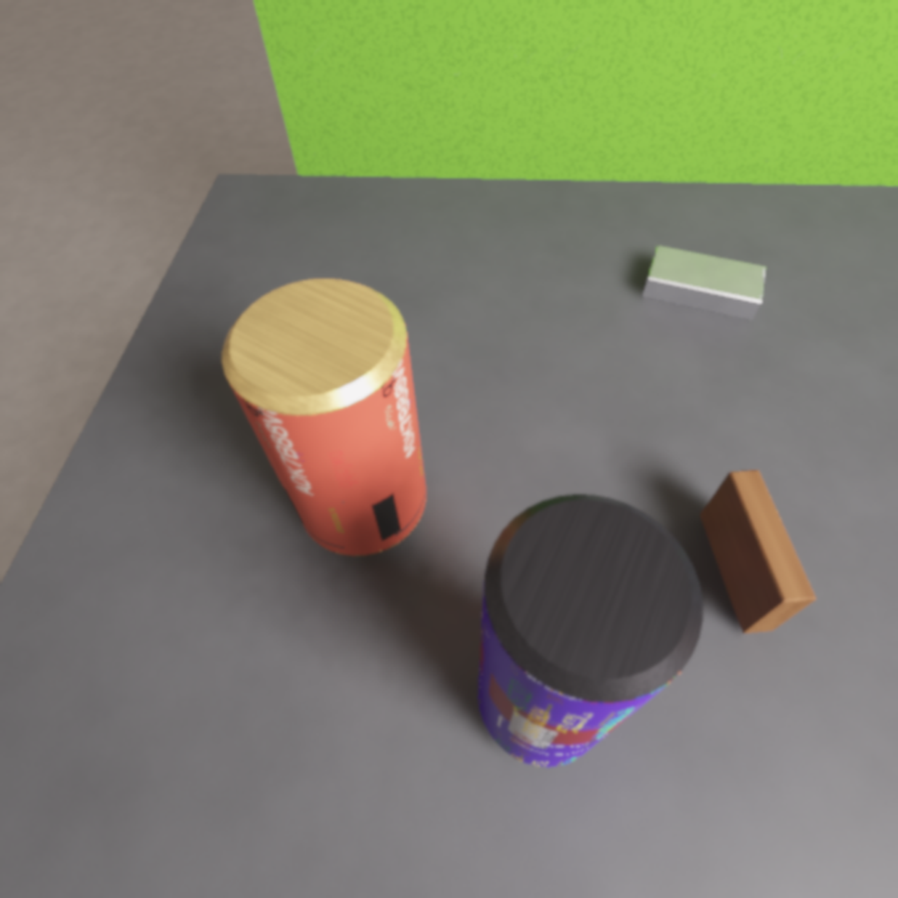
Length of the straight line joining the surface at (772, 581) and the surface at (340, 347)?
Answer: 19.3 centimetres
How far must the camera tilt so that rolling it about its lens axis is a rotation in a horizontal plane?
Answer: 34°
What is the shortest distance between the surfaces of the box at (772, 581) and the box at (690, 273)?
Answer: 14.6 centimetres
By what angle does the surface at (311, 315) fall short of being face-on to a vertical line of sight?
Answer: 0°
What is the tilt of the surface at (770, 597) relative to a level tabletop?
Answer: 90°
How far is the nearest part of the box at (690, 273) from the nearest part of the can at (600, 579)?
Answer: 23.8 centimetres
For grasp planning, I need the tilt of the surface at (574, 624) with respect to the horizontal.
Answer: 0°
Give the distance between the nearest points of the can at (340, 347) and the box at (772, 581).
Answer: 13.9 centimetres
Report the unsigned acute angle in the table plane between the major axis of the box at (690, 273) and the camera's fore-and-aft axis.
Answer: 67°
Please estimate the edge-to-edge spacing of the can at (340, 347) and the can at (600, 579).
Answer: 6.9 centimetres
